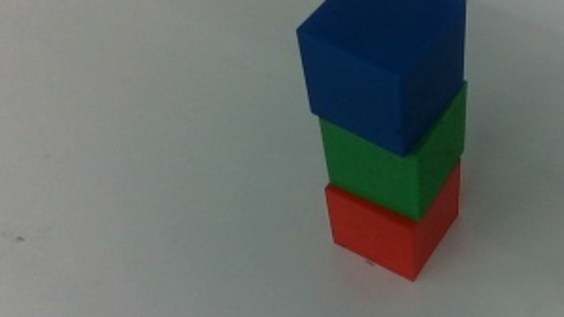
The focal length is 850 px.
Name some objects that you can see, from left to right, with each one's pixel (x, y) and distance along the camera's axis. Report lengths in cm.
1. red cube: [402, 246], 42.1 cm
2. green cube: [408, 185], 38.4 cm

